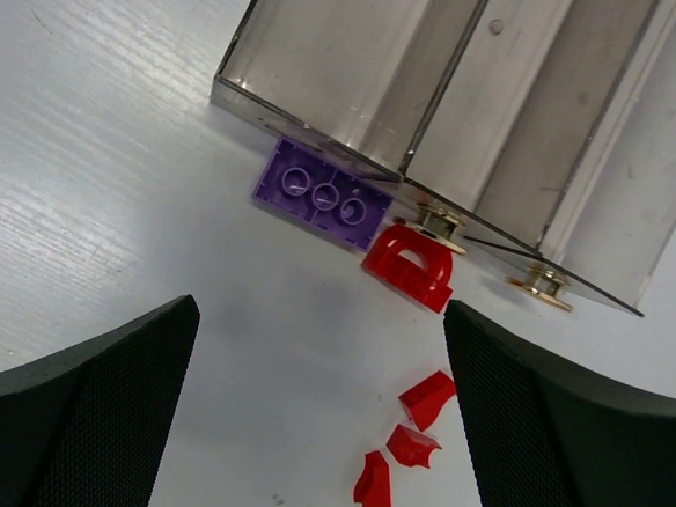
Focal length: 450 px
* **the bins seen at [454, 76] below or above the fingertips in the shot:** Above.
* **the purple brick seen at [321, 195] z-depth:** 21.7 cm.
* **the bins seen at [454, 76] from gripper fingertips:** 16.4 cm.
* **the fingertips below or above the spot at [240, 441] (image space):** Above.
